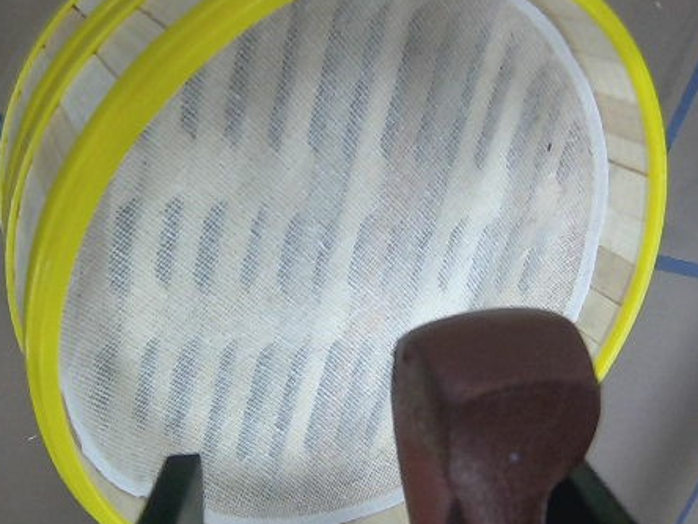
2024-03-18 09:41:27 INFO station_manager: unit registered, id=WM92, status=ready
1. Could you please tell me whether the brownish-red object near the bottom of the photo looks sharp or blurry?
It looks rather blurry and out of focus.
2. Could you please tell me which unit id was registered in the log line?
WM92
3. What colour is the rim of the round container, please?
The rim is bright yellow.
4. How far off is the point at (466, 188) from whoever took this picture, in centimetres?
26.8 cm.
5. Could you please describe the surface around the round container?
A grey surface with blue lines
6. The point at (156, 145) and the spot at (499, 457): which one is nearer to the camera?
The spot at (499, 457).
